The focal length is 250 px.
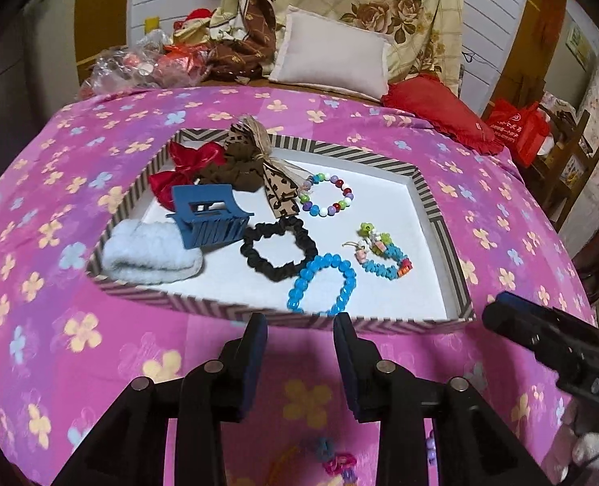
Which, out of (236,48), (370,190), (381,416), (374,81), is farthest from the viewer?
(374,81)

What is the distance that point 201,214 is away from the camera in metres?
0.19

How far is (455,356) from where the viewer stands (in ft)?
0.60

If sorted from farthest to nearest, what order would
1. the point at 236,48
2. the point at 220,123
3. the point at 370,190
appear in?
the point at 236,48
the point at 220,123
the point at 370,190

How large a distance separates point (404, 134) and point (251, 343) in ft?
1.74

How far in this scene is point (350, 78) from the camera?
67.7cm

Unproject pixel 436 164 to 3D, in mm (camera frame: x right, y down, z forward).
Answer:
(264, -155, 415)

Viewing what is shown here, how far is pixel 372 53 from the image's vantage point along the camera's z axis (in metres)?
0.69

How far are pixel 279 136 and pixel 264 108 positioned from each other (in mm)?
201

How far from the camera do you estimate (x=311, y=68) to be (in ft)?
2.17

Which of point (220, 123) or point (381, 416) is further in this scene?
point (220, 123)

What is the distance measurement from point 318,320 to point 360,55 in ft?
2.95

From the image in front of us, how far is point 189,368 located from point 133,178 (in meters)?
0.25

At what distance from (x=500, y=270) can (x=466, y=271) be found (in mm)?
84

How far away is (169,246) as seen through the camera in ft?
0.58

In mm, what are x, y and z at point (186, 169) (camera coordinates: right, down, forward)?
(-127, -84, 251)

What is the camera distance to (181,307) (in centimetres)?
16.5

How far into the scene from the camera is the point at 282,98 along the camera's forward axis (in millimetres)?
483

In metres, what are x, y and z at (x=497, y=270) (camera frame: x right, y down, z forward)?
(0.277, 0.035, 0.266)

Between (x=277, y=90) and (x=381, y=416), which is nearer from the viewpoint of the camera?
(x=381, y=416)

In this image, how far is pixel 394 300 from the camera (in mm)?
213

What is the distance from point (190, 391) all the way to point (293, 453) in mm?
119

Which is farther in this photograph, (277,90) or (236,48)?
(236,48)
